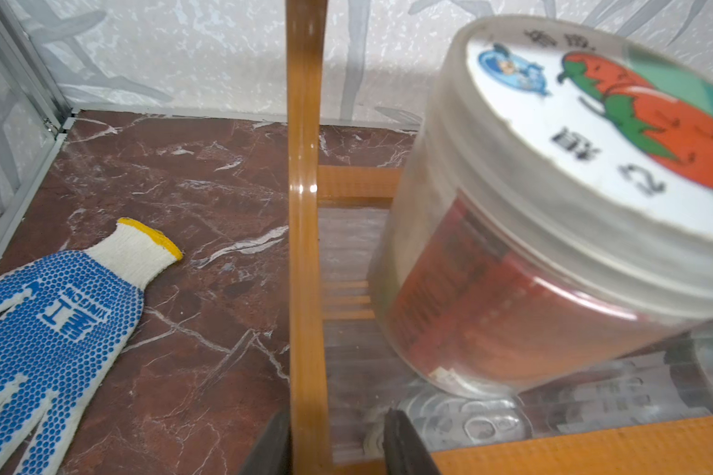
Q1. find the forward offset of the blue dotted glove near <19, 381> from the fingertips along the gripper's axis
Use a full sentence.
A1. The axial distance from the jaws to the blue dotted glove near <19, 381> is 100 mm.

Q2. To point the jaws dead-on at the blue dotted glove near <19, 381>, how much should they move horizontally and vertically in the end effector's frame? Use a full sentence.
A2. To center the blue dotted glove near <19, 381> on the tool axis, the gripper moves 234 mm to the left and 94 mm down.

